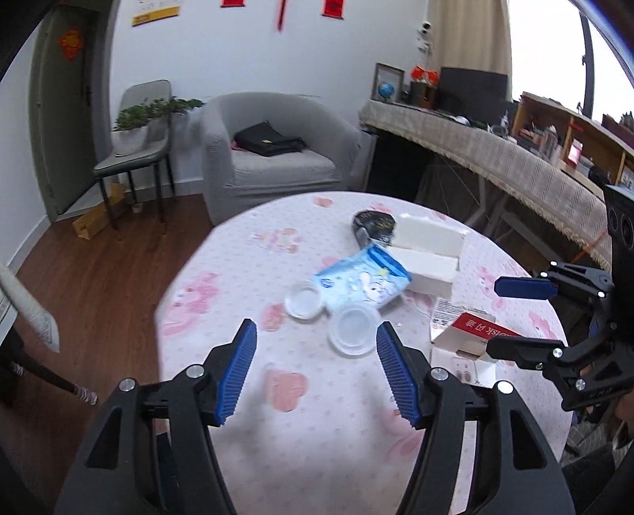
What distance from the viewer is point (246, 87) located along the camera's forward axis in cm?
115.0

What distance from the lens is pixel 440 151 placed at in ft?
3.058

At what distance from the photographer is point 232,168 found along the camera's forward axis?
867mm

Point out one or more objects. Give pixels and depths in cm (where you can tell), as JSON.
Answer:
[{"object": "clear plastic lid", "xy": [354, 331]}, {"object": "blue-and-white plastic packet", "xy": [363, 283], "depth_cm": 20.3}, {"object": "pink floral cloth", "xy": [246, 285], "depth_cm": 21.3}, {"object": "red-and-white flattened carton", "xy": [472, 331], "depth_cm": 15.4}, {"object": "black wrapper", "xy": [373, 226], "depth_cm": 28.4}]

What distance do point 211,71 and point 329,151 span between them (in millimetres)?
907

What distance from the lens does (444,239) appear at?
0.204 meters

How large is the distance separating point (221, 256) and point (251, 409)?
15.9 cm

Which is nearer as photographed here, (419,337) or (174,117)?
(419,337)

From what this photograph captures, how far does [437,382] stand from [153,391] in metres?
0.098

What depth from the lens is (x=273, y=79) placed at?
3.811 ft

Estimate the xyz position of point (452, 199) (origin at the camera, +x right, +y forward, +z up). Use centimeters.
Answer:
(89.4, 137.0, 40.8)

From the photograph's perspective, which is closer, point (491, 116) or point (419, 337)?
point (419, 337)

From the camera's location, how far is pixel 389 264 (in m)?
0.208

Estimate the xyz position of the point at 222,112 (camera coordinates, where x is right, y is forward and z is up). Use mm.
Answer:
(-467, 994, 755)

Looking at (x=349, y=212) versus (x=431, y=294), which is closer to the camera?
(x=431, y=294)

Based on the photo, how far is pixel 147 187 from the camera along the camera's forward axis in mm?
1317

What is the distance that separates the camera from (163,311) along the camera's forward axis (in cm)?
17.9

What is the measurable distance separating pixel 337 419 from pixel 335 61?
5.707 ft
